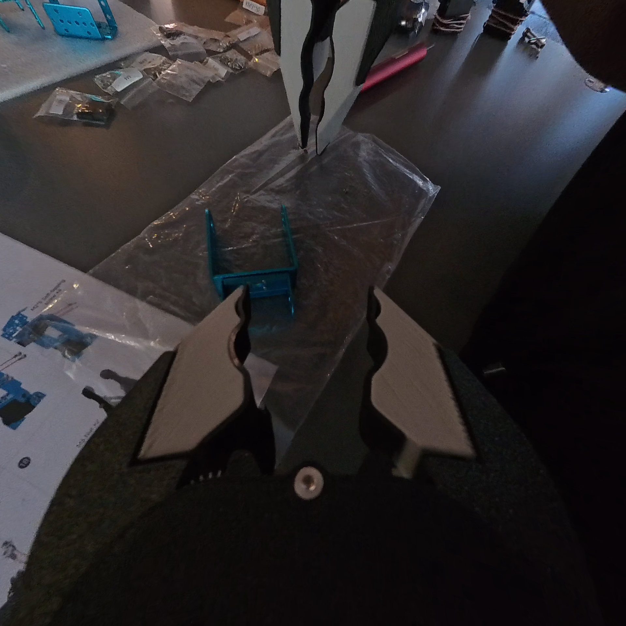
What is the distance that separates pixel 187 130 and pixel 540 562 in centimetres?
33.9

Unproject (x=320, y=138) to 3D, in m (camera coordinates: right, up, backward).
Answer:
(0.006, 0.153, -0.230)

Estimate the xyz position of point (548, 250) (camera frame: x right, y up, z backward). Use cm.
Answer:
(15.7, 4.1, -17.5)

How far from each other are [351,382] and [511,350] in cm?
10.7

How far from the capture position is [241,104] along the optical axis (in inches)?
10.85

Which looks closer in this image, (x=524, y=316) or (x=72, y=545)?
(x=72, y=545)

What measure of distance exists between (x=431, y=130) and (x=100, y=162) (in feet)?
1.07

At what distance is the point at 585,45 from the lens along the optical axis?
20.7 cm

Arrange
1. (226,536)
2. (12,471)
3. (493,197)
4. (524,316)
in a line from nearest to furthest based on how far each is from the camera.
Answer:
(226,536)
(12,471)
(524,316)
(493,197)

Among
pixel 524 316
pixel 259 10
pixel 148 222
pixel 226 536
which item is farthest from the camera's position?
pixel 259 10

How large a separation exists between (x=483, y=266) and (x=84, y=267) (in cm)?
30.5

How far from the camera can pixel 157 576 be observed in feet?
0.13

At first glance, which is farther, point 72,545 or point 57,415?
point 57,415

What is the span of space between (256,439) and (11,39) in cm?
46.6

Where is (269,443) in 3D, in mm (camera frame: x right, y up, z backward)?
(-25, -75, -151)

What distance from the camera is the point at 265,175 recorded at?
0.24 m

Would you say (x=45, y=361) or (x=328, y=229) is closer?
(x=45, y=361)

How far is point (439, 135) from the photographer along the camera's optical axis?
0.952 feet

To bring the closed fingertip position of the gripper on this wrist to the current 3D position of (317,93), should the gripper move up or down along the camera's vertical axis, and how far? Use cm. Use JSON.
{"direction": "up", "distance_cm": 23.6}

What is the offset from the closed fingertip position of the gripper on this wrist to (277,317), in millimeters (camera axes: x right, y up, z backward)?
(-25, -17, -31)

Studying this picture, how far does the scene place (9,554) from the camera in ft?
0.40

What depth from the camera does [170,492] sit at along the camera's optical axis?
0.175 feet

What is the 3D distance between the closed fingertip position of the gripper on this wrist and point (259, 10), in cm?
44.3

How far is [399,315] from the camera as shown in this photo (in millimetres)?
108

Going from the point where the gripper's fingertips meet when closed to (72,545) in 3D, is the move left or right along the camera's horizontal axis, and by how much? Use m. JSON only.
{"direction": "left", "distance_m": 0.043}

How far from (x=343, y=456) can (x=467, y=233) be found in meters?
0.21

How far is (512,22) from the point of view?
0.39 meters
